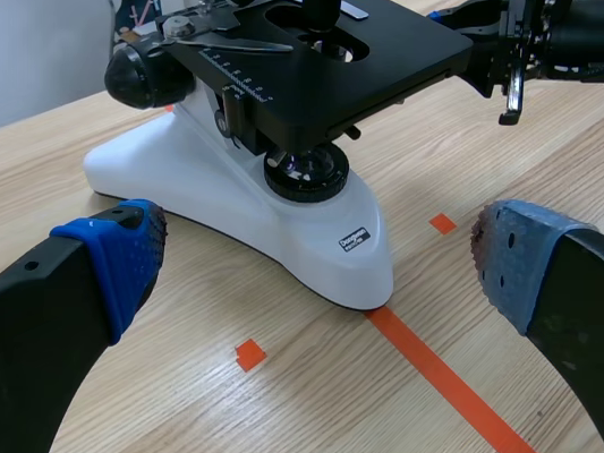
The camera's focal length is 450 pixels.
Query: Of the two, the point at (126, 197) and the point at (388, 9), which is closest to the camera?
Result: point at (388, 9)
Query: Measure how far the point at (10, 162) and the point at (354, 121) are from each other. Use inches.
Result: 15.2
Query: What's the camera depth reading for the point at (354, 121) in inches?
Result: 9.7
Query: In this picture, how far from the camera is the point at (79, 447) in inches?
Result: 11.0
Query: Looking at this photo, is the point at (10, 162) or the point at (102, 319) farther from where the picture was taken?
Result: point at (10, 162)
Query: the depth at the point at (245, 130) in inches?
Result: 10.1
